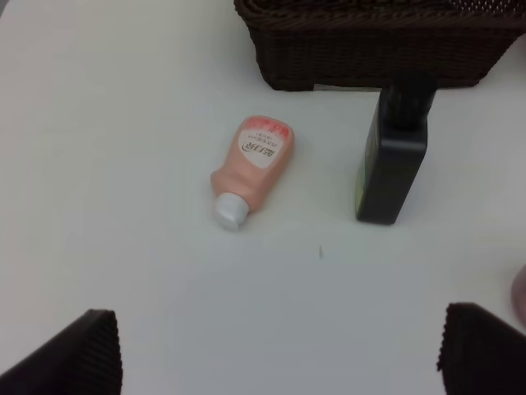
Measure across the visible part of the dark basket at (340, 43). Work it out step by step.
Real size ~ 24.4 cm
Opposite edges: (255, 45), (509, 45)
Size in the image = 509 - 255 = 254 px
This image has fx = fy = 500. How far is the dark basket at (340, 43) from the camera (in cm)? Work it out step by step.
Distance = focal length * real size / size in the image = 500 * 24.4 / 254 = 48.0 cm
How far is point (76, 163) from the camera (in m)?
0.462
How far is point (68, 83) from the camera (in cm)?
52.1
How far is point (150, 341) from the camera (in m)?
0.369
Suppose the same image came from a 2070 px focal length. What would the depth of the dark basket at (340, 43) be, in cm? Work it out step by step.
Distance = focal length * real size / size in the image = 2070 * 24.4 / 254 = 198.9 cm
